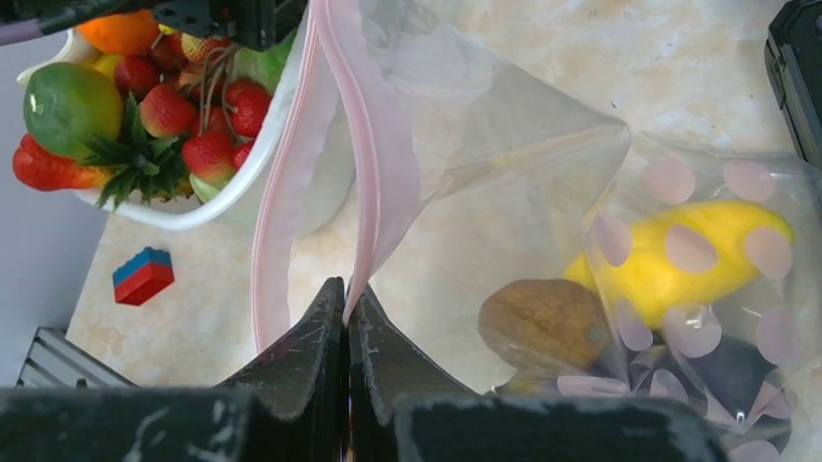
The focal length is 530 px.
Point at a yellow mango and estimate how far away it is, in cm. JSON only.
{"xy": [659, 287], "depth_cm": 28.8}
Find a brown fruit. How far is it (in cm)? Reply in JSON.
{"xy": [570, 327], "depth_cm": 30.7}
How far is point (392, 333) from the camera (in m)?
0.10
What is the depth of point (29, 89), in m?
0.39
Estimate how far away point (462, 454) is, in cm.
3.1
